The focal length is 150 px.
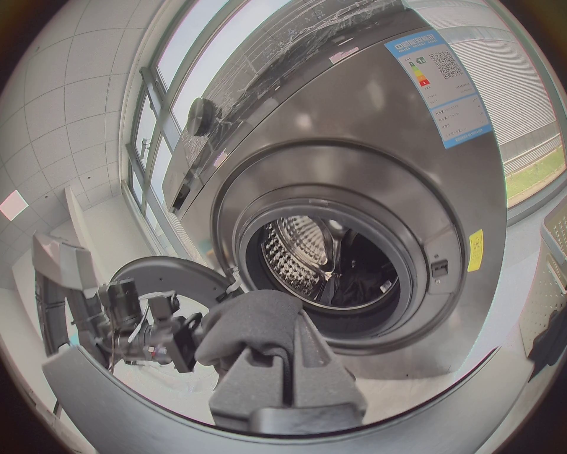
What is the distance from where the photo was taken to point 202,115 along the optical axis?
0.168 metres

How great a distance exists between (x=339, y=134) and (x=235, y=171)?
5.75 inches

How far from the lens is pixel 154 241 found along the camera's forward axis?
2.746 m

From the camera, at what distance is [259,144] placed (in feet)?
0.558

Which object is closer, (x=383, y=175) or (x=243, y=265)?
(x=383, y=175)

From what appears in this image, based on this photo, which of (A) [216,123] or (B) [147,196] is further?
(B) [147,196]

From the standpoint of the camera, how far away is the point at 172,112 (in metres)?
1.121

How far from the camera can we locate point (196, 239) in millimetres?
366

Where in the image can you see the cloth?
(255, 322)

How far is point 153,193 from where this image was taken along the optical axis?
202.3 cm

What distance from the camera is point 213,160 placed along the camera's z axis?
21.1 cm

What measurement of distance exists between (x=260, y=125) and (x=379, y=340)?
16.34 inches

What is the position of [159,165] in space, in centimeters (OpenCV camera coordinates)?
(-163.3, -81.3, 159.3)

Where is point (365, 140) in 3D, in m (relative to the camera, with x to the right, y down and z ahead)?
(0.075, -0.080, 0.120)

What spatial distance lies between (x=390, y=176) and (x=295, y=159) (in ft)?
0.333

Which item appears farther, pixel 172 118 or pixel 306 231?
pixel 172 118

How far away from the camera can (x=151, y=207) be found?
2.015 meters

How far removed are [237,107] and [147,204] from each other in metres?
3.588
